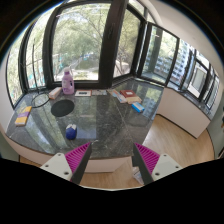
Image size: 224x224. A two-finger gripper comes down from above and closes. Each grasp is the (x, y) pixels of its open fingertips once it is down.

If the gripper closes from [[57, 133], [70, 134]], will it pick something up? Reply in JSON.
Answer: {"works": false, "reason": "finger_hits_object"}

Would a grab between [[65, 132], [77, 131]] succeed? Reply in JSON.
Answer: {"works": true}

